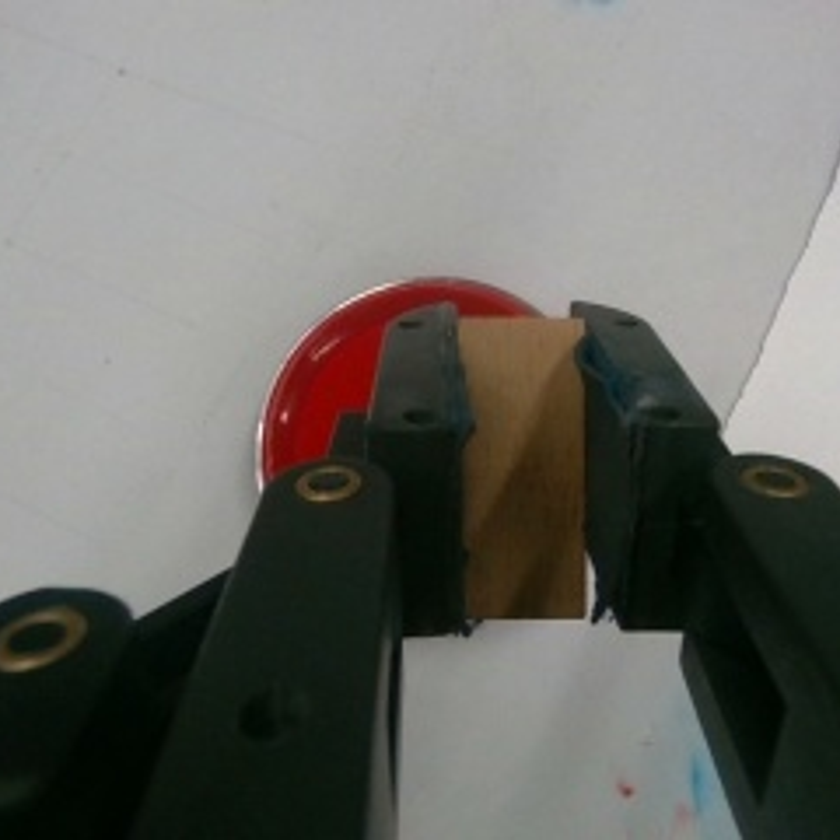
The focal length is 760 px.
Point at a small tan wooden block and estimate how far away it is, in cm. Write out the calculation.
Pixel: (526, 446)
Edge pixels: (521, 319), (525, 616)
Size in the image = sqrt((525 - 521)**2 + (616 - 319)**2) = 297 px
Physical size ~ 3.8 cm
Depth = focal length * physical size / size in the image = 760 * 3.8 / 297 = 9.7 cm
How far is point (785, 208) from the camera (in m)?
0.193
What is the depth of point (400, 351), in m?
0.089
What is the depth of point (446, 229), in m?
0.198
